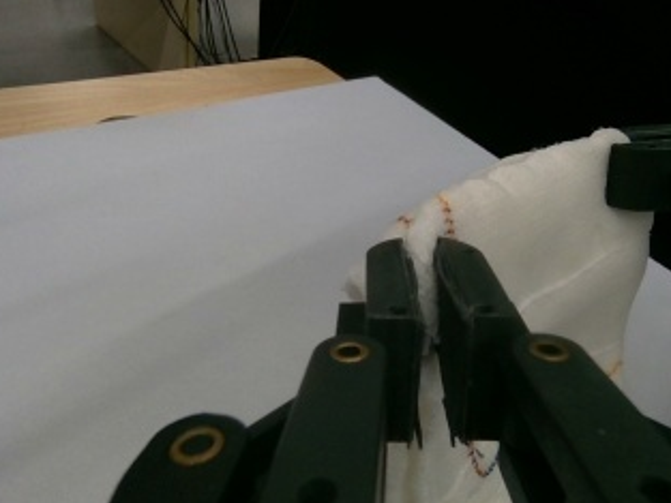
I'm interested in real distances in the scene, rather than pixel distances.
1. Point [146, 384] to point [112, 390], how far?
1.3cm.
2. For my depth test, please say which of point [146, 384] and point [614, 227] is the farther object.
Point [146, 384].
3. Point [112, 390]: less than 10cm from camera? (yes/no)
No.
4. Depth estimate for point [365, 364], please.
6.8cm.
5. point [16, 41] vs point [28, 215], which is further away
Point [16, 41].
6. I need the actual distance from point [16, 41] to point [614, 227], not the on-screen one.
194.8cm.
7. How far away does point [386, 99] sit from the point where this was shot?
46.3cm.
